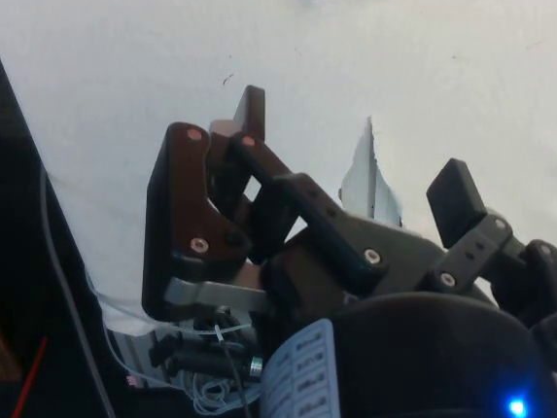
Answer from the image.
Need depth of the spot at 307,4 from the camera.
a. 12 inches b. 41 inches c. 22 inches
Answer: c
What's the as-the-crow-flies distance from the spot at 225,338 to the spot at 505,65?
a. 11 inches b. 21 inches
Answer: b
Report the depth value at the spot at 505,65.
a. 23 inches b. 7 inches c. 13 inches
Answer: a
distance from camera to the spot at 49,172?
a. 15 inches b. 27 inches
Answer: b
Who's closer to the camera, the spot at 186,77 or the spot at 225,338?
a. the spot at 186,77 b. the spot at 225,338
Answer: a
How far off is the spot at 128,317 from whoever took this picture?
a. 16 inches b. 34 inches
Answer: b
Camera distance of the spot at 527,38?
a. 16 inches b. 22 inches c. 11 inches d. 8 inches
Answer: b
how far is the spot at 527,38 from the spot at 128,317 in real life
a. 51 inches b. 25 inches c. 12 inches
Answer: b
